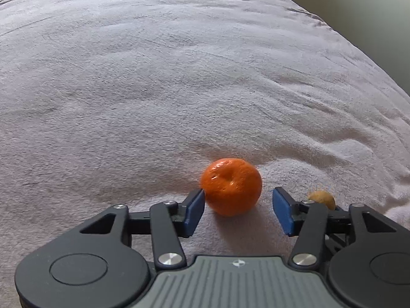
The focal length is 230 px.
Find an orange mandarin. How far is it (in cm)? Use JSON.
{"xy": [232, 187], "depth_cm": 16.0}
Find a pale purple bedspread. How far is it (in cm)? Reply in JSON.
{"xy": [175, 71], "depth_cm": 28.2}
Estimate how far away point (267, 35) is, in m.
0.45
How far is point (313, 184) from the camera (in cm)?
22.2
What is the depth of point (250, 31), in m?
0.44
